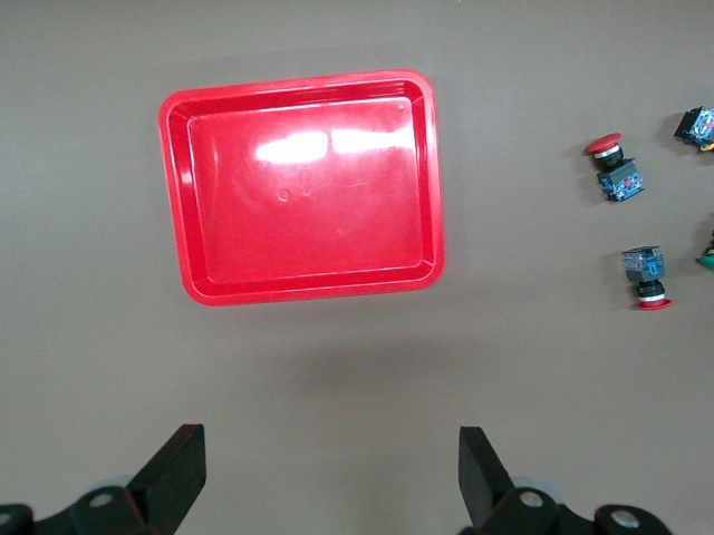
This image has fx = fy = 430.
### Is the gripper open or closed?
The gripper is open.

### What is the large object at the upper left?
A red plastic tray

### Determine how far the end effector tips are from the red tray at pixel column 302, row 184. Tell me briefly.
Estimated at 0.428 m.

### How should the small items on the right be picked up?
Gently, by the blue block-shaped body

